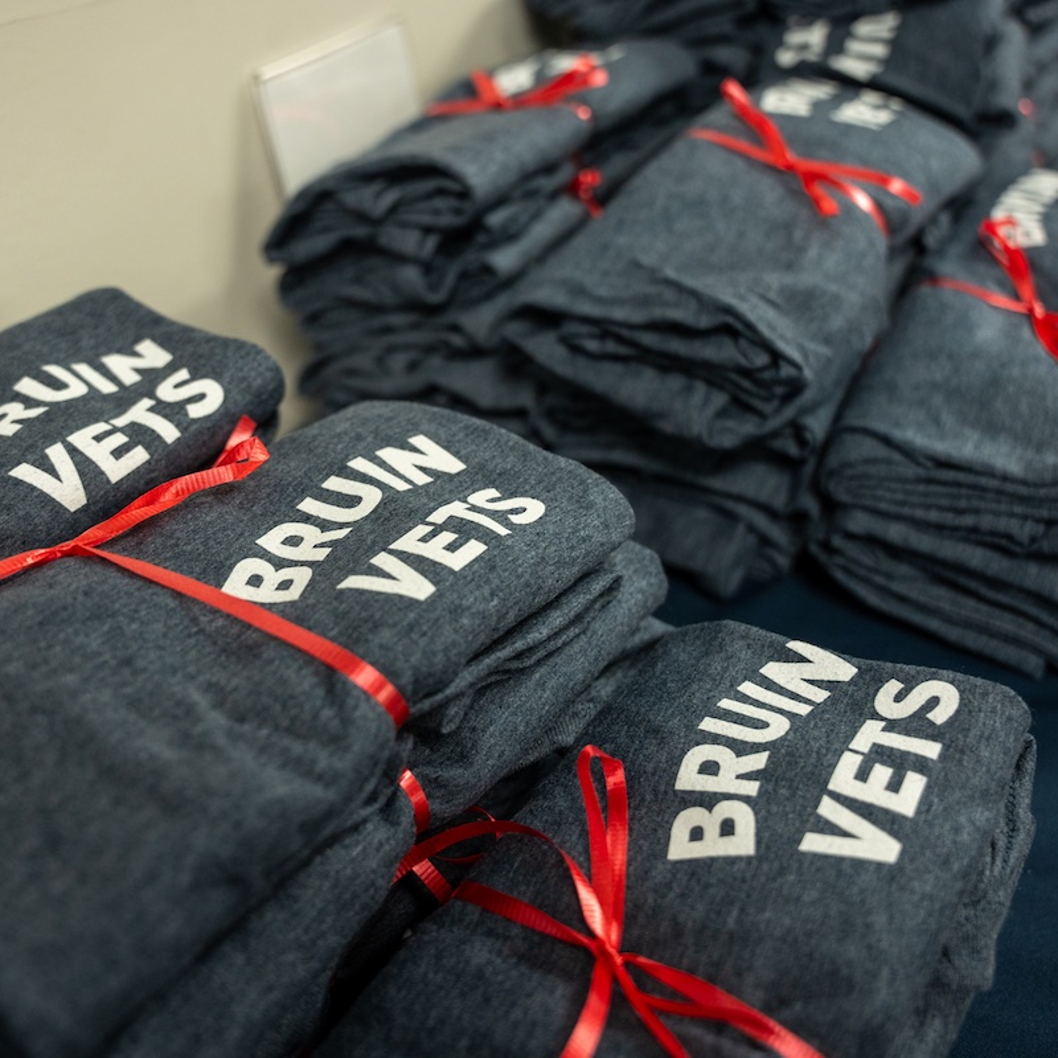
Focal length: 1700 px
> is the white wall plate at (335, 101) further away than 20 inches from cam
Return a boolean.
True
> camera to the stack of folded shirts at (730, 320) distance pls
Roughly 98.3 centimetres
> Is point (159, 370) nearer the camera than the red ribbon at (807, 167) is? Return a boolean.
True
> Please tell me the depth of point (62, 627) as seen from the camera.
Roughly 78.2 centimetres
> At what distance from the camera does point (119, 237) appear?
Roughly 106.1 centimetres
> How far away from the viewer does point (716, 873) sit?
Roughly 77.4 centimetres
